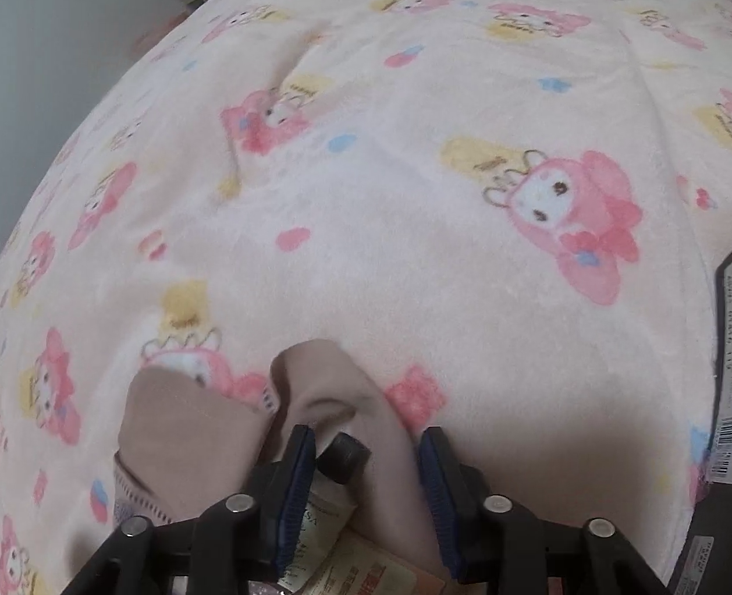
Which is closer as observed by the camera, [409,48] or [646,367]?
[646,367]

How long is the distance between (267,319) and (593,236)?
0.145m

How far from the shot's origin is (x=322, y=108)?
23.1 centimetres

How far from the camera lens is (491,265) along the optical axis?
0.134 m

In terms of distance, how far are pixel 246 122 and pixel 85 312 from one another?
18.2 centimetres

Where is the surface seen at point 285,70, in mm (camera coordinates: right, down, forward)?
(-71, -205, 270)

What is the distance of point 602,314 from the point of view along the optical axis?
4.53 inches

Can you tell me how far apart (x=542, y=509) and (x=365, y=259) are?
0.117 meters

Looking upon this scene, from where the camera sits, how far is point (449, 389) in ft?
0.388

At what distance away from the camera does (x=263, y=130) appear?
245 mm

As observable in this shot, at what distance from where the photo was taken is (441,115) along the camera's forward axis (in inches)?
7.23

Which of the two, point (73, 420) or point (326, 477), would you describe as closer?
point (326, 477)

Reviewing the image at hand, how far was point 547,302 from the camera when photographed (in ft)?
0.402

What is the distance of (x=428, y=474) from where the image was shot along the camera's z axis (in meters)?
0.096

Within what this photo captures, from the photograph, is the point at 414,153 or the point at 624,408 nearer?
the point at 624,408

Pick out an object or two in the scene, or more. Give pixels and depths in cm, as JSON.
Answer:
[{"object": "pouch fabric", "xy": [370, 404], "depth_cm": 11.7}, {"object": "small black cylindrical cap", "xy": [344, 457], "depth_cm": 11.3}, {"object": "yellow sachet", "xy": [370, 591], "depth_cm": 9.6}]

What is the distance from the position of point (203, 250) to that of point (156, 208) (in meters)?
0.072

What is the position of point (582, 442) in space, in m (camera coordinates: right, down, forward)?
(0.074, 0.047, 0.098)
